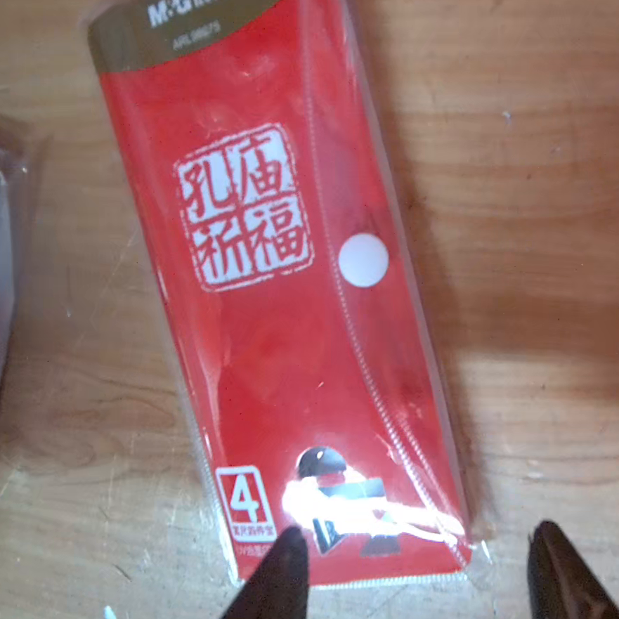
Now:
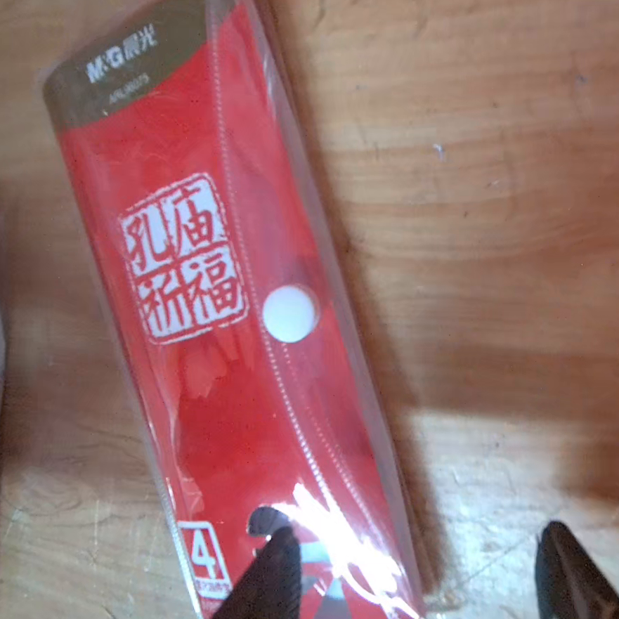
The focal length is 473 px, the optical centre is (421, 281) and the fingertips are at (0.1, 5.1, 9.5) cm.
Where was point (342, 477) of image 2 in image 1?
[398, 419]
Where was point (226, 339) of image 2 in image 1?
[287, 286]
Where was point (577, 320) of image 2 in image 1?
out of view
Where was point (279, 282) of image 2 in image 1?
[350, 232]
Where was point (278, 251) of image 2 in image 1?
[350, 203]
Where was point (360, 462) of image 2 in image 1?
[416, 404]
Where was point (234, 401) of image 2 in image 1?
[291, 347]
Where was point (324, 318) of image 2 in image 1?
[392, 268]
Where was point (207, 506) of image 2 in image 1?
[253, 451]
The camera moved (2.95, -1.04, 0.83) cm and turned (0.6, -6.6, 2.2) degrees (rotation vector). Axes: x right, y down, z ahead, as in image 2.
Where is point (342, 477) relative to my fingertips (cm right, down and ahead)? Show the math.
In image 1: (398, 419)
Lens distortion: small
Corrected for the turn = (398, 419) rotated by (-0.6, 6.6, -2.2) degrees = (458, 424)
Disparity in x = 458 - 342 = 116 px
Pixels from centre = 458 - 421 = 37 px
Depth = (focal length × move right - pixels from centre × move ahead) / disparity = (473 × 2.95 - 37 × 0.83) / 116 = (1395.35 - 30.71) / 116 = 1364.64 / 116 = 11.8 cm
Right of the camera ≈ -2.0 cm
Down from the camera ≈ 4.6 cm
From the fingertips = (right, down, depth) - fingertips = (-2.0, 4.6, 11.8) - (0.1, 5.1, 9.5) = (-2.1, -0.5, 2.3) cm
Between the fingers? no
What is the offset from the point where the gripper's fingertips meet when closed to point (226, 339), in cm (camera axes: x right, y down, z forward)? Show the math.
In image 1: (287, 286)
Lens distortion: small
Corrected for the turn = (287, 286) rotated by (-0.6, 6.6, -2.2) degrees = (345, 295)
Disparity in x = 345 - 226 = 119 px
Pixels from centre = 345 - 421 = -76 px
Depth = (focal length × move right - pixels from centre × move ahead) / disparity = (473 × 2.95 - (-76) × 0.83) / 119 = (1395.35 - (-63.08)) / 119 = 1458.43 / 119 = 12.3 cm
Right of the camera = (x - centre x) × depth / focal length = (226 - 421) × 12.3 / 473 = -5.1 cm
Down from the camera = (y - centre y) × depth / focal length = (339 - 281) × 12.3 / 473 = 1.5 cm
From the fingertips = (right, down, depth) - fingertips = (-5.1, 1.5, 12.3) - (0.1, 5.1, 9.5) = (-5.2, -3.6, 2.8) cm
Between the fingers? no
